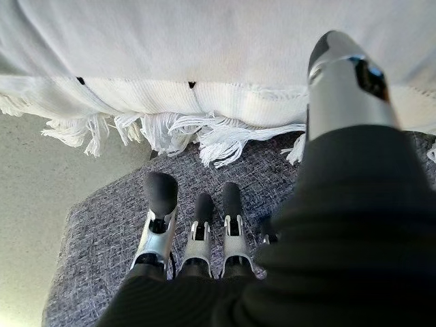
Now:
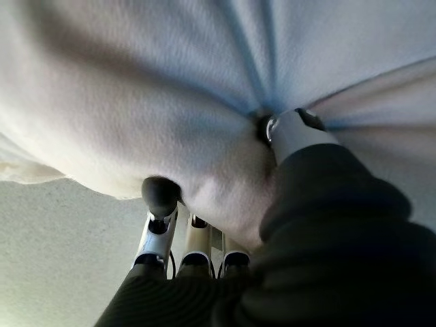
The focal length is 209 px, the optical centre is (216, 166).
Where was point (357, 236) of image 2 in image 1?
on the gripper
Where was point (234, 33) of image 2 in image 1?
out of view
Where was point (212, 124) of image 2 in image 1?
out of view
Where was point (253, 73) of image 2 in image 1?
out of view
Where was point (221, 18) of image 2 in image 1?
out of view
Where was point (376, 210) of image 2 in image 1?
on the gripper
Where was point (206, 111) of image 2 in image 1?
out of view
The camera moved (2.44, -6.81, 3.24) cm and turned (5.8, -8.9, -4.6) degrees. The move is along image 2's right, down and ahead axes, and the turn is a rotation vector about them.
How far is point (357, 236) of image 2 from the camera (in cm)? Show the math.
In image 1: it moves with the camera, so can't triangulate
Estimated depth: about 4.2 cm
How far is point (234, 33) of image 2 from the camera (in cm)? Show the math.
In image 1: out of view, so can't triangulate
Estimated depth: about 7.8 cm
